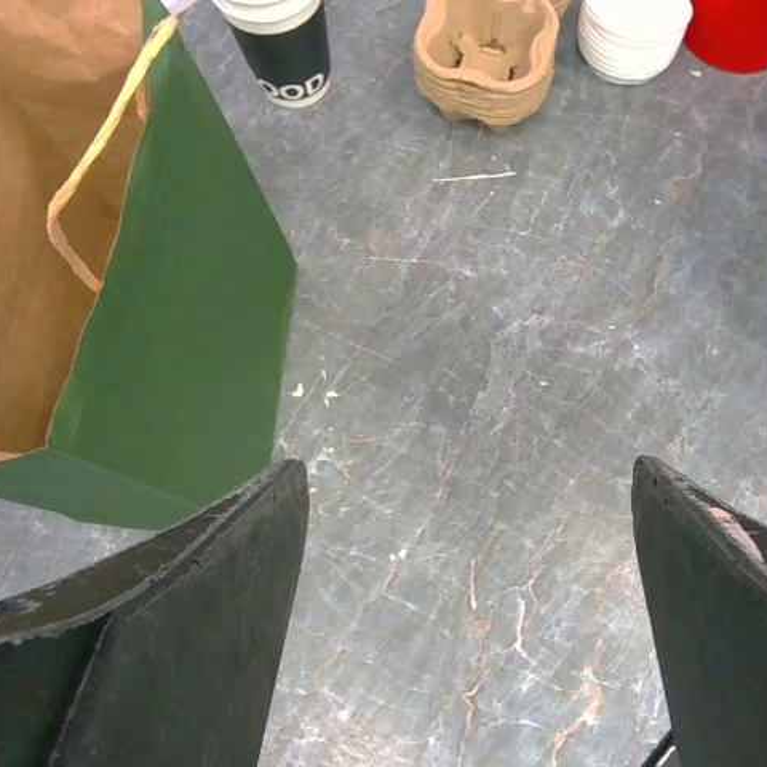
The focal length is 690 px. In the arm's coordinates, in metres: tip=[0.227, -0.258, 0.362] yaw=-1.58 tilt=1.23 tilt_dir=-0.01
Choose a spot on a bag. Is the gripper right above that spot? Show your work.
Bag: at (72, 392)
Going straight down, the gripper lands at: (462, 586)
Gap right in the picture: about -0.135 m
Gap up in the picture: about 0.046 m
Picture right, in the arm's axes = (cos(yaw), sin(yaw)) = (cos(-1.58), sin(-1.58)) = (-0.009, -1.000)
Picture up, in the arm's axes = (-sin(yaw), cos(yaw)) = (1.000, -0.009)
Move = gap right * picture right + gap up * picture up = -0.135 * (-0.009, -1.000) + 0.046 * (1.000, -0.009) = (0.047, 0.135) m
New position = tip + move = (0.227, -0.258) + (0.047, 0.135) = (0.274, -0.123) m
Distance to move = sqrt(0.047^2 + 0.135^2) = 0.143 m
Lined up (within 0.02 m)? 0.143 >= 0.02, so no
